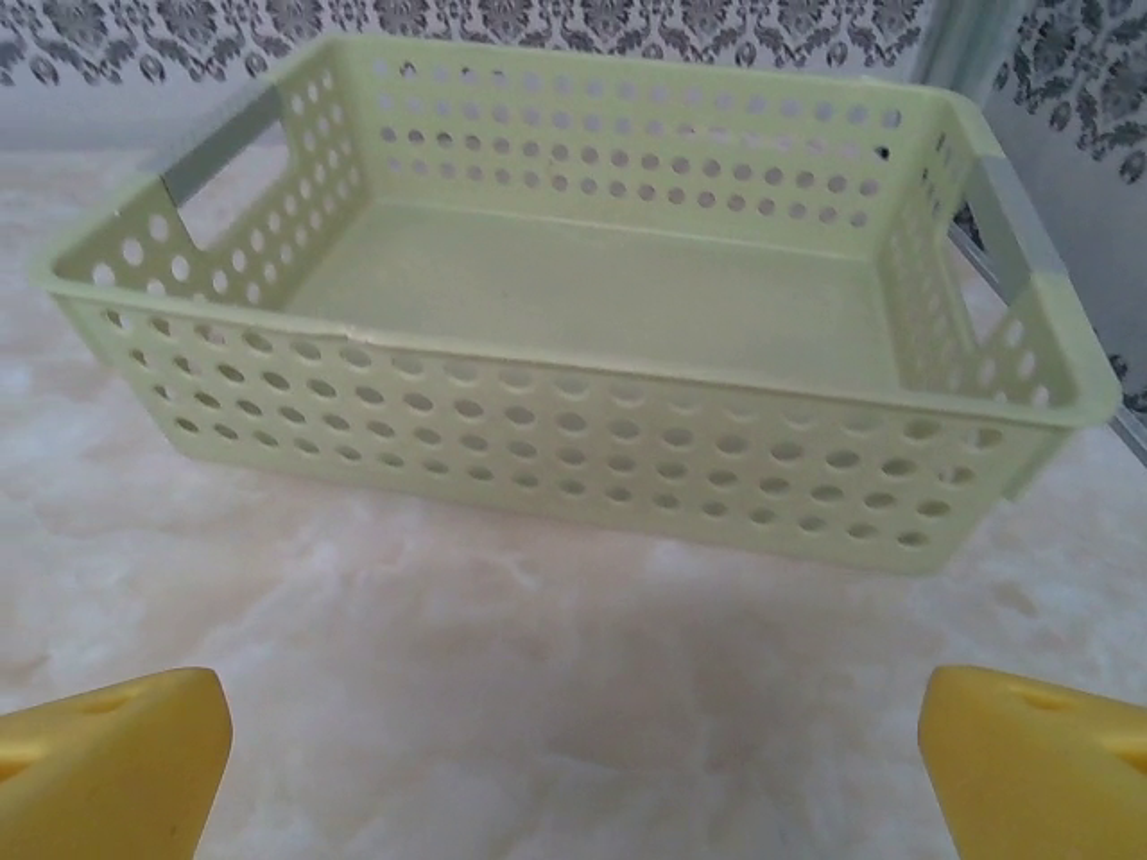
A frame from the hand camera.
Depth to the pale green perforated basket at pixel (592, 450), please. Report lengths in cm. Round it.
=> It's about 20 cm away.
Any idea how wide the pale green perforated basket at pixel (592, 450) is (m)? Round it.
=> It's about 0.29 m across.
